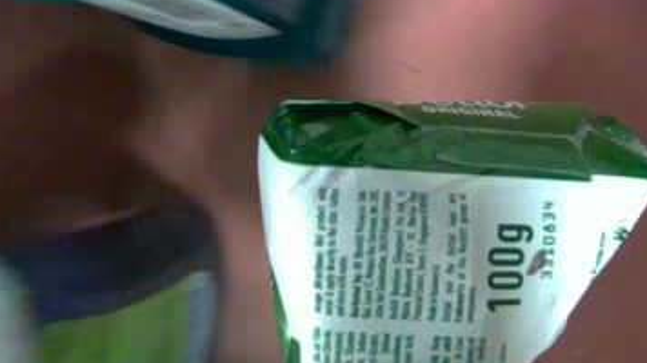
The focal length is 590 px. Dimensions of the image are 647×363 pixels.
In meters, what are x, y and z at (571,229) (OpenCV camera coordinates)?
(0.028, 0.005, 0.065)

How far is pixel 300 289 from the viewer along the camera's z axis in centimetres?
7.0

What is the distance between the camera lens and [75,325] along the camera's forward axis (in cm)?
13.5

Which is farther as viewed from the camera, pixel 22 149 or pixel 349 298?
pixel 22 149

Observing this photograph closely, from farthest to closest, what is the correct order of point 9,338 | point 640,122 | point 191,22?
point 640,122 → point 191,22 → point 9,338

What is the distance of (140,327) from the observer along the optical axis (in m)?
0.158

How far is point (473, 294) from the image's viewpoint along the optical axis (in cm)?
6.8

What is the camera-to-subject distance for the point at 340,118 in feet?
0.232

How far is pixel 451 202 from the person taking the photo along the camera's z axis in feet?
0.215

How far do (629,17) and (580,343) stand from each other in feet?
0.324

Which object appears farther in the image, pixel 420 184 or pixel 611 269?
pixel 611 269

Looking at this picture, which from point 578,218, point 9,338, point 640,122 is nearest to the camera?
point 578,218

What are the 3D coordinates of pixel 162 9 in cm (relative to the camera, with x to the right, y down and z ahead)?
(-3.5, -3.7, 13.2)

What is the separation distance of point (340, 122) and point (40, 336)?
0.092 metres

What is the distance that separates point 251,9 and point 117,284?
0.260ft

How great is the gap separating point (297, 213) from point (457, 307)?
22 mm

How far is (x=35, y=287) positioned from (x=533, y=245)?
4.39 inches

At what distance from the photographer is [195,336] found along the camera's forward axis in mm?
186

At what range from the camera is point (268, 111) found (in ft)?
0.667

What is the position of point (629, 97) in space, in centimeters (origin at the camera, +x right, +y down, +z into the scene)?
(9.0, -2.5, 16.9)

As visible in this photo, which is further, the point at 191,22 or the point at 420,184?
the point at 191,22

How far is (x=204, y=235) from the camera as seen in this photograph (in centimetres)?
20.7

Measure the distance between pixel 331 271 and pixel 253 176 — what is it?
14.0 cm
